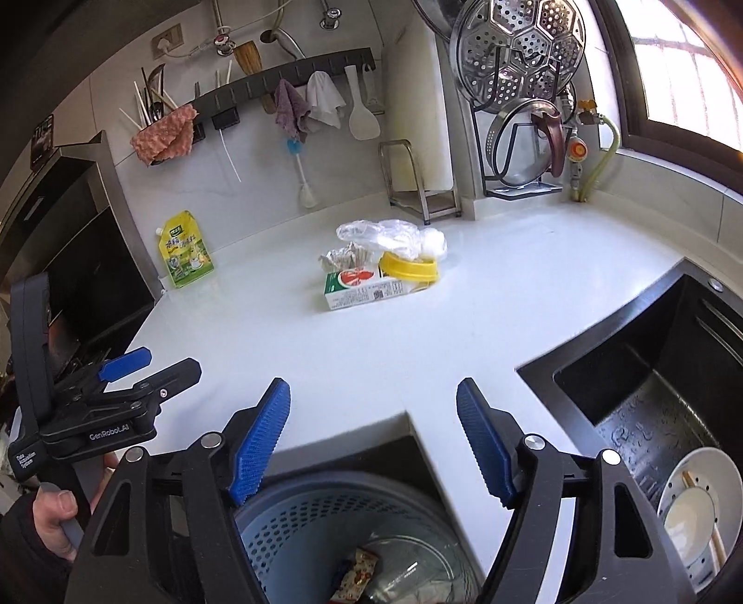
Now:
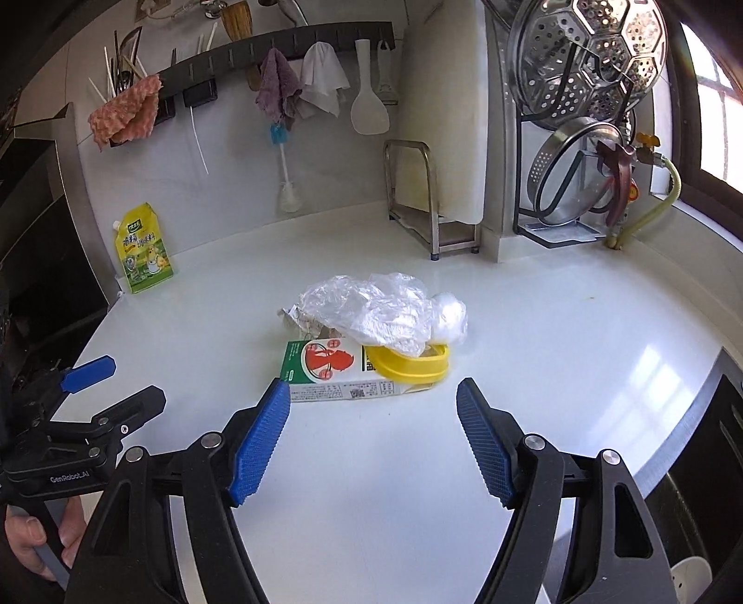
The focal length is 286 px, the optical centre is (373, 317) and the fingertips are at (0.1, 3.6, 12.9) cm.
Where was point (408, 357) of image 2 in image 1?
[408, 261]
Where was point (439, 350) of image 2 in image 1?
[429, 262]
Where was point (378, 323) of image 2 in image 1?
[386, 238]
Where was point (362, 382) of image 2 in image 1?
[380, 283]
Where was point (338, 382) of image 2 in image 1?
[365, 285]
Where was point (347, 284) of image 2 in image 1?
[364, 223]
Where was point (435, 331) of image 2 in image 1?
[423, 247]
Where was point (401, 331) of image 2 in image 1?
[400, 243]
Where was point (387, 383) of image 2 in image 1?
[397, 282]
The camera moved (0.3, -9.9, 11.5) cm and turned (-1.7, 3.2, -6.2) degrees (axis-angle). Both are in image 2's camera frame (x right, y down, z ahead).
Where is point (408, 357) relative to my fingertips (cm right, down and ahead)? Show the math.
Same point in image 1: (408, 261)
Lens distortion: small
Without the rotation = (408, 261) rotated by (1.7, -3.2, 6.2) degrees = (398, 256)
Shift in y = 256 - 357 = -101 px
Pixels from centre = 256 - 317 = -61 px
Depth = (focal length × move down - pixels from centre × move ahead) / shift = (286 × (-9.9) - (-61) × 11.5) / (-101) = (-2831.4 - (-701.5)) / (-101) = -2129.9 / (-101) = 21.1 cm
Right of the camera = (x - centre x) × depth / focal length = (408 - 373) × 21.1 / 286 = 2.6 cm
Down from the camera = (y - centre y) × depth / focal length = (357 - 317) × 21.1 / 286 = 3.0 cm
Offset = (right, down, depth) - fingertips = (2.6, 3.0, 21.1) - (0.1, 3.6, 12.9) = (2.5, -0.6, 8.2) cm
Between the fingers? no
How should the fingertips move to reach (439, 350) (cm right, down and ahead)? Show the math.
Same point in image 1: (429, 262)
Lens distortion: small
Without the rotation = (429, 262) rotated by (1.7, -3.2, 6.2) degrees = (419, 259)
Shift in y = 259 - 350 = -91 px
Pixels from centre = 259 - 317 = -58 px
Depth = (focal length × move down - pixels from centre × move ahead) / shift = (286 × (-9.9) - (-58) × 11.5) / (-91) = (-2831.4 - (-667)) / (-91) = -2164.4 / (-91) = 23.8 cm
Right of the camera = (x - centre x) × depth / focal length = (439 - 373) × 23.8 / 286 = 5.5 cm
Down from the camera = (y - centre y) × depth / focal length = (350 - 317) × 23.8 / 286 = 2.7 cm
Offset = (right, down, depth) - fingertips = (5.5, 2.7, 23.8) - (0.1, 3.6, 12.9) = (5.4, -0.9, 10.9) cm
Between the fingers? no
